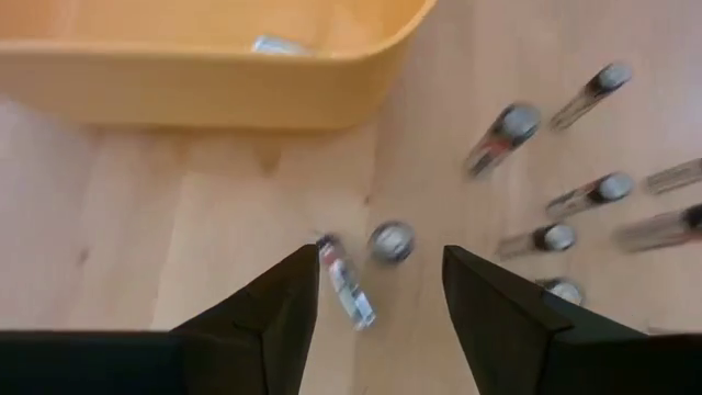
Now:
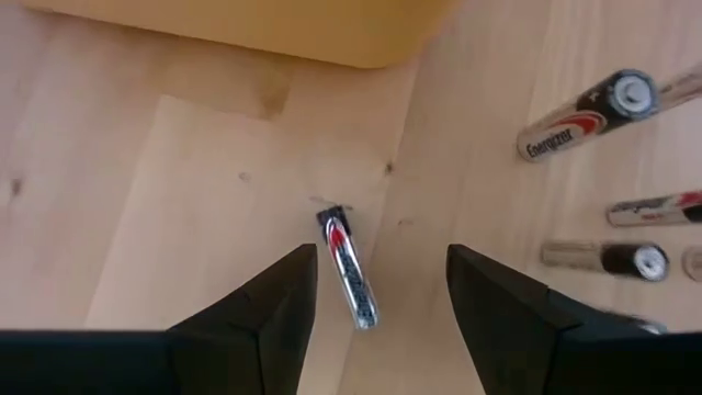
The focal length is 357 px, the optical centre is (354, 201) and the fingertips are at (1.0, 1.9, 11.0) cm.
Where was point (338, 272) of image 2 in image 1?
[334, 287]
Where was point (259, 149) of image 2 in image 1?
[263, 201]
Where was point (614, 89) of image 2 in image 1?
[505, 120]
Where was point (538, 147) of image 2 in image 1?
[476, 167]
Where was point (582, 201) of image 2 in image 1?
[525, 202]
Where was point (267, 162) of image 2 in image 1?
[270, 210]
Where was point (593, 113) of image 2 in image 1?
[502, 136]
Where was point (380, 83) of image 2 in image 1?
[351, 138]
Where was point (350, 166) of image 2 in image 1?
[335, 203]
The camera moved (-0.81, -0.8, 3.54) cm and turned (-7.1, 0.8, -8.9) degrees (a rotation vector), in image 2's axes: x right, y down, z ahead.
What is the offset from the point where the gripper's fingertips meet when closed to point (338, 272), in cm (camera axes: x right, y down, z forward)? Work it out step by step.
Same point in image 1: (334, 287)
Lens distortion: small
Without the rotation = (334, 287) rotated by (7.1, -0.8, 8.9) degrees = (320, 237)
Disparity in y = 237 − 272 = -35 px
Pixels from centre = 237 − 201 = 36 px
Depth = (focal length × move down − pixels from centre × move ahead) / disparity = (357 × (-0.8) − 36 × 3.54) / (-35) = (-285.6 − 127.44) / (-35) = -413.04 / (-35) = 11.8 cm
Right of the camera = (x − centre x) × depth / focal length = (338 − 354) × 11.8 / 357 = -0.5 cm
Down from the camera = (y − centre y) × depth / focal length = (272 − 201) × 11.8 / 357 = 2.3 cm
From the fingertips = (right, down, depth) − fingertips = (-0.5, 2.3, 11.8) − (1.0, 1.9, 11.0) = (-1.5, 0.4, 0.8) cm
If I closed now, would that point be between the fingertips? maybe
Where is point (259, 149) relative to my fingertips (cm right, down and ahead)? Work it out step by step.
Same point in image 1: (263, 201)
Lens distortion: small
Without the rotation = (263, 201) rotated by (7.1, -0.8, 8.9) degrees = (261, 142)
Disparity in y = 142 − 149 = -7 px, too small to triangulate
Estimated depth ≈ 13.2 cm
Right of the camera = (x − centre x) × depth / focal length = (259 − 354) × 13.2 / 357 = -3.5 cm
Down from the camera = (y − centre y) × depth / focal length = (149 − 201) × 13.2 / 357 = -1.9 cm
From the fingertips = (right, down, depth) − fingertips = (-3.5, -1.9, 13.2) − (1.0, 1.9, 11.0) = (-4.5, -3.8, 2.2) cm
If I closed now, would that point be between the fingertips? no
